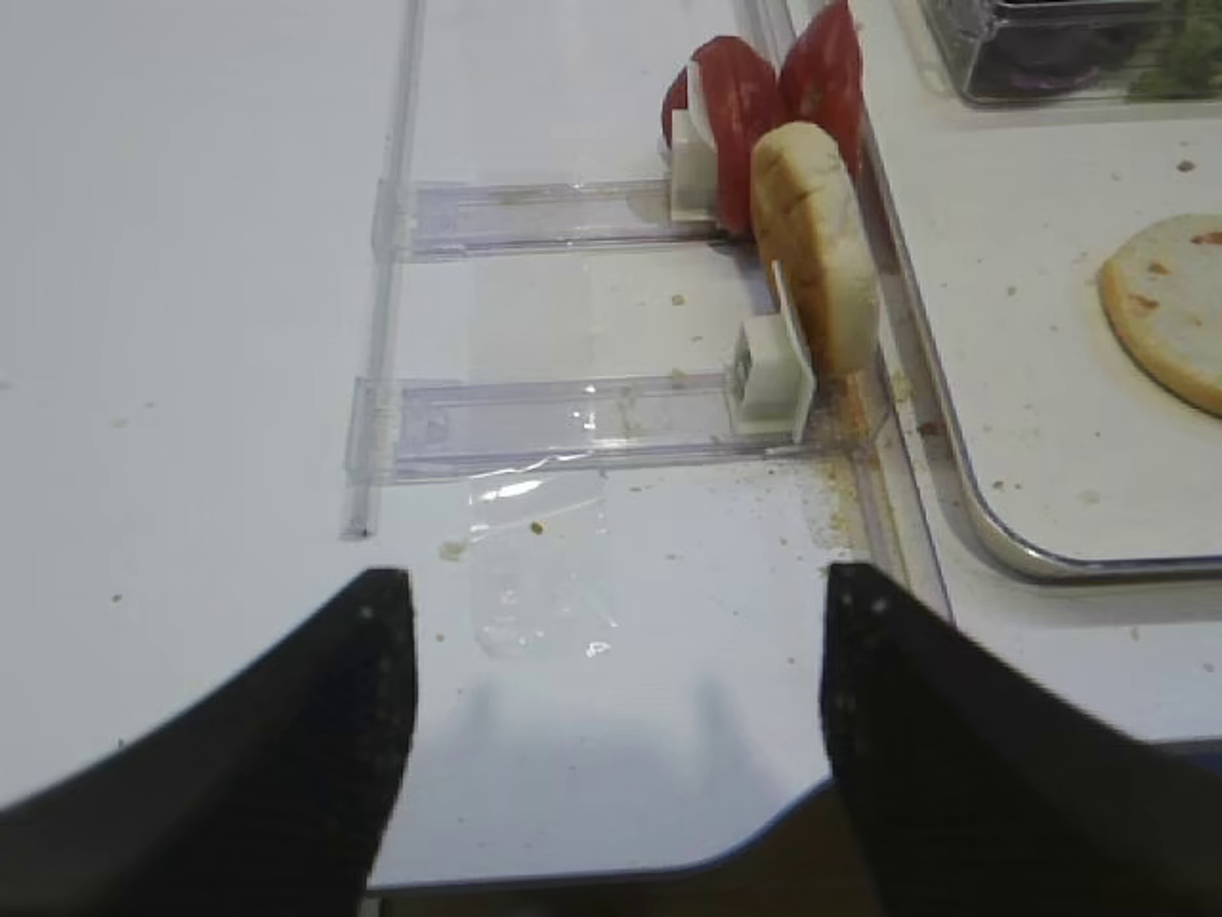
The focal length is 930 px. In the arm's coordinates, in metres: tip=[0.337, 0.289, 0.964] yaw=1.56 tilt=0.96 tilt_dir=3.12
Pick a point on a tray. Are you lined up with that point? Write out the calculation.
Tray: at (993, 537)
Where the gripper would land if lowered vertically: (602, 840)
Error right in the picture: about 0.121 m
Error up in the picture: about 0.084 m
Picture right, in the arm's axes = (cos(yaw), sin(yaw)) = (cos(1.56), sin(1.56)) = (0.011, 1.000)
Picture up, in the arm's axes = (-sin(yaw), cos(yaw)) = (-1.000, 0.011)
Move = error right * picture right + error up * picture up = 0.121 * (0.011, 1.000) + 0.084 * (-1.000, 0.011) = (-0.083, 0.122) m
New position = tip + move = (0.337, 0.289) + (-0.083, 0.122) = (0.254, 0.411) m
Length of the move = sqrt((-0.083)^2 + 0.122^2) = 0.148 m
Lined up (within 0.02 m)? 0.148 >= 0.02, so no
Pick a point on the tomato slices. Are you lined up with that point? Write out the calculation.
Tomato slices: at (755, 98)
Where the gripper would land if lowered vertically: (602, 840)
Error right in the picture: about 0.054 m
Error up in the picture: about 0.237 m
Picture right, in the arm's axes = (cos(yaw), sin(yaw)) = (cos(1.56), sin(1.56)) = (0.011, 1.000)
Picture up, in the arm's axes = (-sin(yaw), cos(yaw)) = (-1.000, 0.011)
Move = error right * picture right + error up * picture up = 0.054 * (0.011, 1.000) + 0.237 * (-1.000, 0.011) = (-0.236, 0.057) m
New position = tip + move = (0.337, 0.289) + (-0.236, 0.057) = (0.101, 0.346) m
Length of the move = sqrt((-0.236)^2 + 0.057^2) = 0.243 m
Lined up (within 0.02 m)? 0.243 >= 0.02, so no
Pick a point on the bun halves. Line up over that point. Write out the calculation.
Bun halves: at (820, 268)
Where the gripper would land if lowered vertically: (602, 840)
Error right in the picture: about 0.061 m
Error up in the picture: about 0.140 m
Picture right, in the arm's axes = (cos(yaw), sin(yaw)) = (cos(1.56), sin(1.56)) = (0.011, 1.000)
Picture up, in the arm's axes = (-sin(yaw), cos(yaw)) = (-1.000, 0.011)
Move = error right * picture right + error up * picture up = 0.061 * (0.011, 1.000) + 0.140 * (-1.000, 0.011) = (-0.139, 0.063) m
New position = tip + move = (0.337, 0.289) + (-0.139, 0.063) = (0.198, 0.352) m
Length of the move = sqrt((-0.139)^2 + 0.063^2) = 0.153 m
Already lined up (within 0.02 m)? 0.153 >= 0.02, so no
